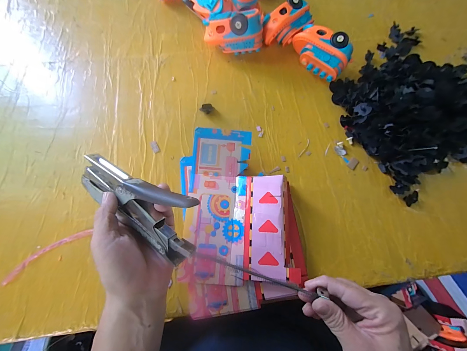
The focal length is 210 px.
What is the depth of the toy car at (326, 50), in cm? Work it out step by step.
Edges: (295, 34), (346, 65)
Actual size: about 13.9 cm
Size in the image = sqrt((346 - 295)^2 + (65 - 34)^2) = 60 px
Depth = focal length * actual size / size in the image = 210 * 13.9 / 60 = 48.6 cm
